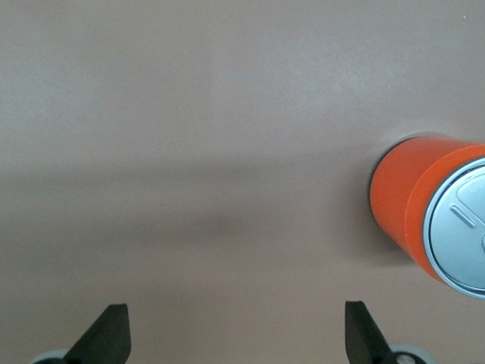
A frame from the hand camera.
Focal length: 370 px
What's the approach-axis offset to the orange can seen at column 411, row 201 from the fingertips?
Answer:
about 10.7 inches
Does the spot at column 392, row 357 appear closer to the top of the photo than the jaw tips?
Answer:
no
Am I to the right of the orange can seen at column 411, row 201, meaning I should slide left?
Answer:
no
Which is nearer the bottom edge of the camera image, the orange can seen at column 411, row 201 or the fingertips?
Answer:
the fingertips
